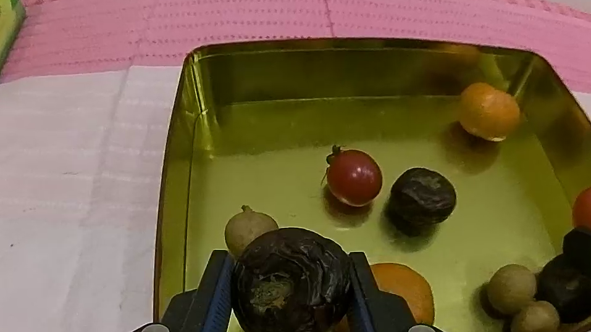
The small red tomato seen at (354,172) measures 2.8 cm across.
As for the dark wrinkled fruit seen at (289,284) and the small red tomato seen at (354,172), the farther away is the small red tomato.
The estimated distance from the orange seen at (488,111) to the small red tomato seen at (354,172) is 9.7 cm.
